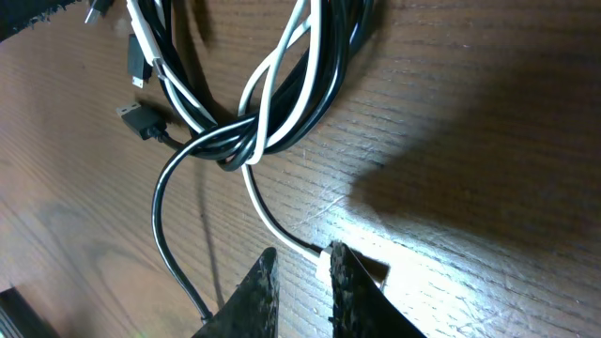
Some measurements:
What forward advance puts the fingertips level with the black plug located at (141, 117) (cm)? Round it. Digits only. 8
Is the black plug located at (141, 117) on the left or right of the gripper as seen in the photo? left
